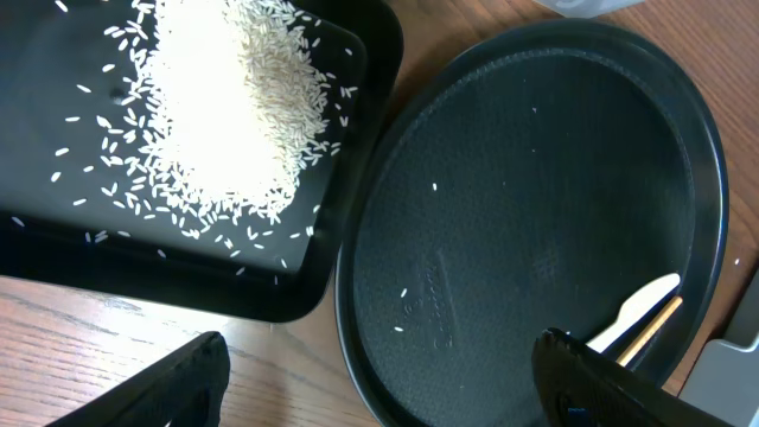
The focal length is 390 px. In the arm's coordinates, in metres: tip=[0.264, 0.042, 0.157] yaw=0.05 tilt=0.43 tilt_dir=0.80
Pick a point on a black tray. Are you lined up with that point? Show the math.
Black tray: at (120, 267)
Spot straight below the gripper: (301, 223)
Gap right in the picture ≈ -0.103 m
Gap up in the picture ≈ -0.019 m
Picture right, in the arm's axes = (cos(yaw), sin(yaw)) = (cos(0.05), sin(0.05)) = (0.999, 0.050)
Picture up, in the arm's axes = (-sin(yaw), cos(yaw)) = (-0.050, 0.999)
Move = gap right * picture right + gap up * picture up = -0.103 * (0.999, 0.050) + (-0.019) * (-0.050, 0.999) = (-0.102, -0.024) m
Target = tip + move = (0.264, 0.042) + (-0.102, -0.024) = (0.162, 0.018) m
Distance to move = sqrt((-0.102)^2 + (-0.024)^2) = 0.105 m
Lined up (within 0.02 m)? 0.105 >= 0.02, so no
